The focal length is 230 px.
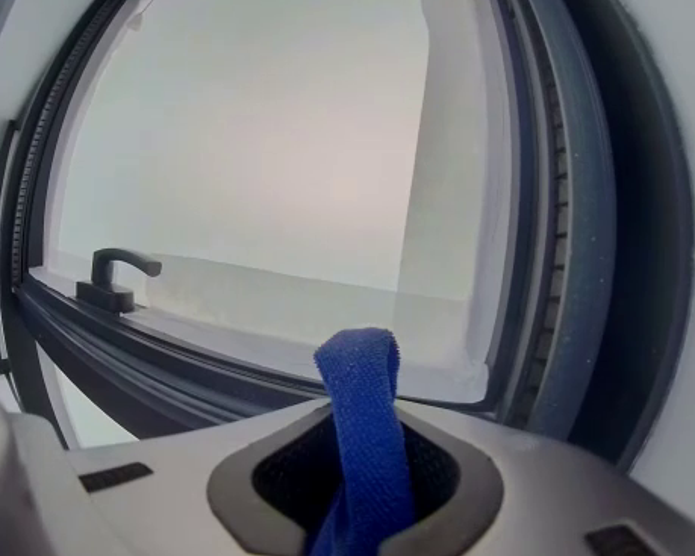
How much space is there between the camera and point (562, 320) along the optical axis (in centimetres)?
6.8

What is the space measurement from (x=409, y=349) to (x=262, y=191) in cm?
16.9

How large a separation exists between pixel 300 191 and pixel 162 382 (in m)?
0.169

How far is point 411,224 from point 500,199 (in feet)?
0.202

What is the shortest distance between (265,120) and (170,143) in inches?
4.91

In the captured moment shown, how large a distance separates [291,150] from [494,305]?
18.6 centimetres

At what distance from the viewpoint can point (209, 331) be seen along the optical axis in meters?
0.178

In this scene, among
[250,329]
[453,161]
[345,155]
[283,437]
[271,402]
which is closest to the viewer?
[283,437]

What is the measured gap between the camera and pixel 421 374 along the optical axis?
0.424 ft

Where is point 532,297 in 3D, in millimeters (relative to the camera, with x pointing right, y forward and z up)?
(89, 91, -9)

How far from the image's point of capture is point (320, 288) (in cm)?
17.2

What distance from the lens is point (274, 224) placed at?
0.581ft

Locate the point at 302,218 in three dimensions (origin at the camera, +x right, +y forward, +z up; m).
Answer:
(-0.035, 0.173, 0.046)

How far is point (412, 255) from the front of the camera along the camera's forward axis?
0.156 metres

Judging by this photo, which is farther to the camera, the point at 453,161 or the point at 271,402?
the point at 453,161

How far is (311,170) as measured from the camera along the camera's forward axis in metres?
0.170

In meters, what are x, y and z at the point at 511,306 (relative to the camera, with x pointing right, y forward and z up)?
(0.087, 0.104, -0.015)

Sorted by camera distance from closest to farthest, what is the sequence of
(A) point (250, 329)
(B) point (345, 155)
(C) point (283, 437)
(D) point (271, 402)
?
(C) point (283, 437)
(D) point (271, 402)
(B) point (345, 155)
(A) point (250, 329)

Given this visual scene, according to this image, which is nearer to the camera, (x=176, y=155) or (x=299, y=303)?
(x=299, y=303)

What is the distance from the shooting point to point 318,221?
170 mm

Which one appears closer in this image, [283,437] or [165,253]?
[283,437]

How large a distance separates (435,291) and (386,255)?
0.043 meters

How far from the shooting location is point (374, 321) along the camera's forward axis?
165 millimetres
